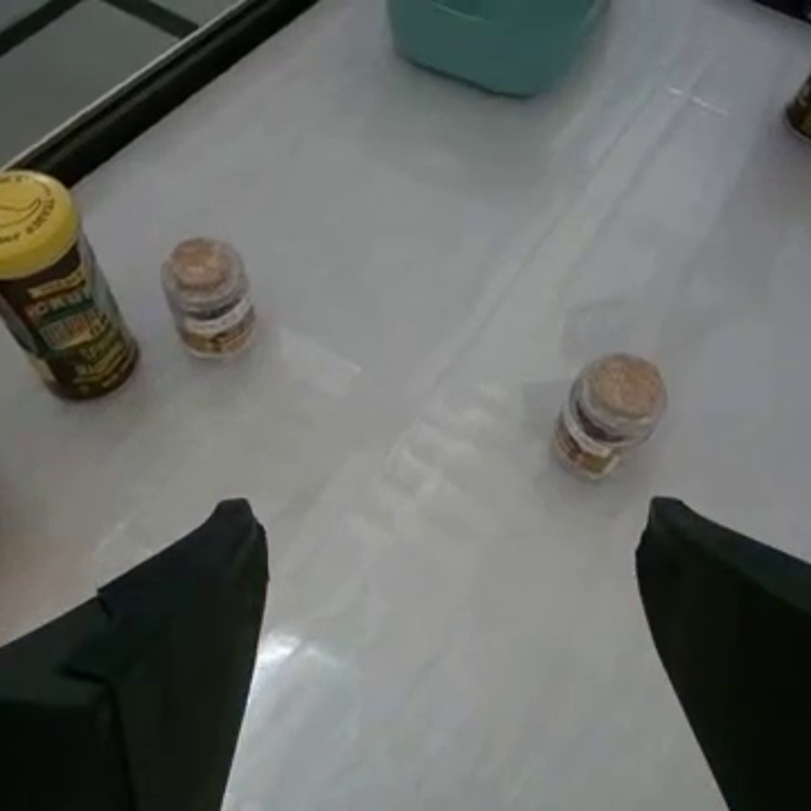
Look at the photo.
Which sideways direction should the gripper take to stay clear of the yellow-lidded jar at (12, 235)?
Answer: right
the spot where the small jar at (613, 408) is: what camera-relative move (left/right, up/down, forward/back) gets the yellow-lidded jar at (12, 235) there? In inches, please. Positive means right and down and forward.
Answer: [9.5, 2.6, 1.3]
